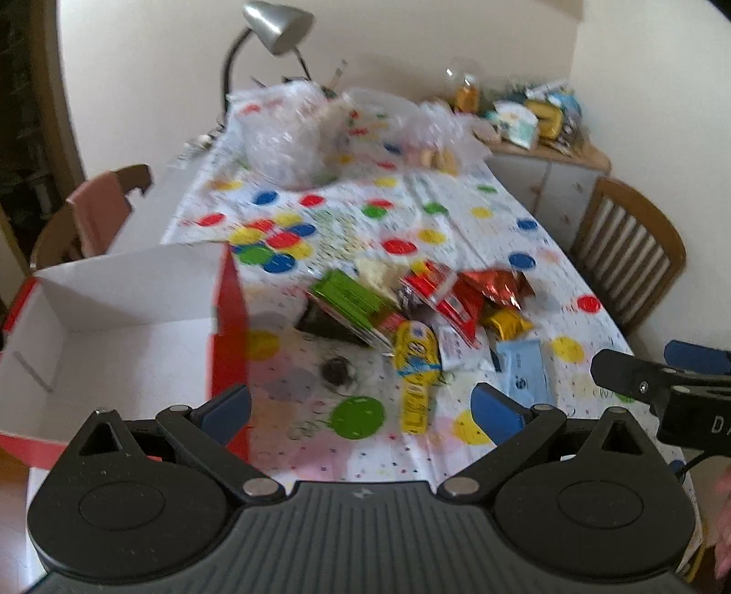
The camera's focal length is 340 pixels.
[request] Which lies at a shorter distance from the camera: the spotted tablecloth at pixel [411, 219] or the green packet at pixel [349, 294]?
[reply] The green packet.
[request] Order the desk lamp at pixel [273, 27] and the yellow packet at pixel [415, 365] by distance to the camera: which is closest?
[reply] The yellow packet.
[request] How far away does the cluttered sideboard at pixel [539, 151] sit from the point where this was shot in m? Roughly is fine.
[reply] 0.87m.
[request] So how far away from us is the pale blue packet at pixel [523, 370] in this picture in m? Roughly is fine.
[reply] 0.33m.
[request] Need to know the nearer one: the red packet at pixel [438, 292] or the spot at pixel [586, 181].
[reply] The red packet at pixel [438, 292].
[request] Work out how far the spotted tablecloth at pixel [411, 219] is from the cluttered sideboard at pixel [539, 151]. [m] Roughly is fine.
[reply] 0.65m.
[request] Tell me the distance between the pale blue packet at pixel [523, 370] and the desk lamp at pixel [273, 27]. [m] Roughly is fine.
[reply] 0.80m.
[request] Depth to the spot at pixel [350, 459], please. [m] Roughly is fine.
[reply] 0.28m.
